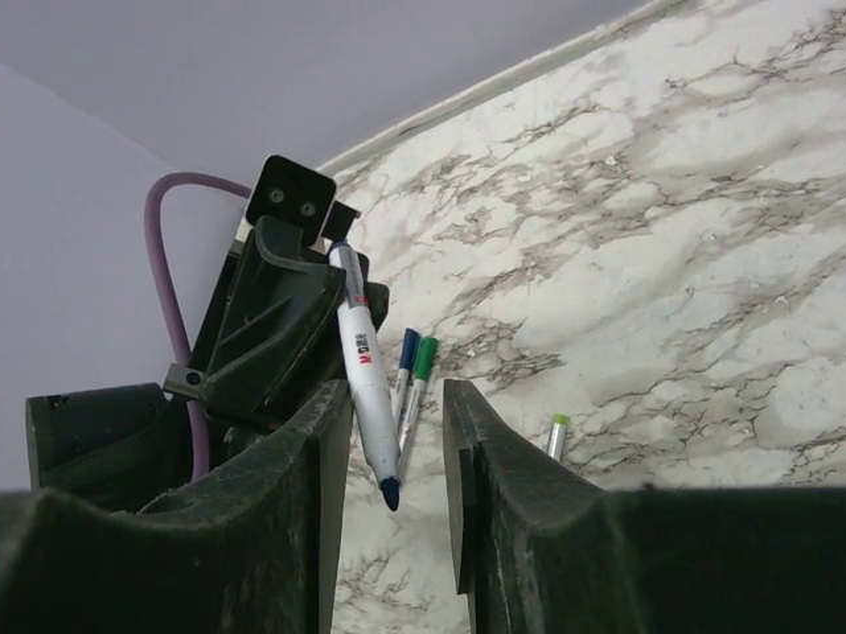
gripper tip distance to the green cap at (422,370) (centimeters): 38
